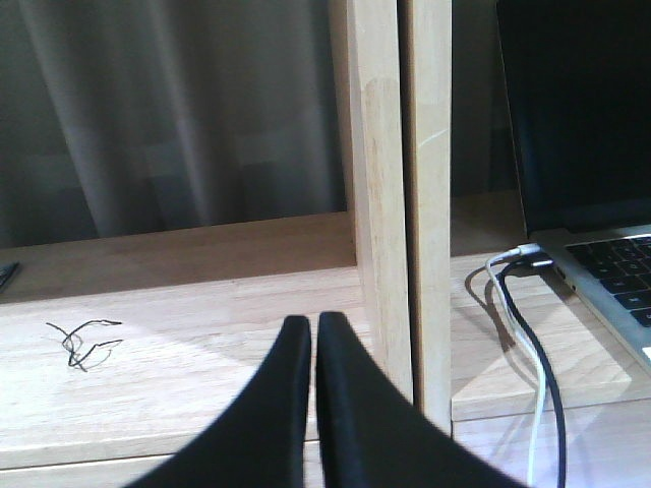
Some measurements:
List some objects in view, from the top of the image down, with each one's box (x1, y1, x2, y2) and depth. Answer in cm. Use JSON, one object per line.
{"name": "laptop", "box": [497, 0, 651, 373], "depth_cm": 45.7}
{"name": "gray curtain", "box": [0, 0, 345, 247], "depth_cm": 60.6}

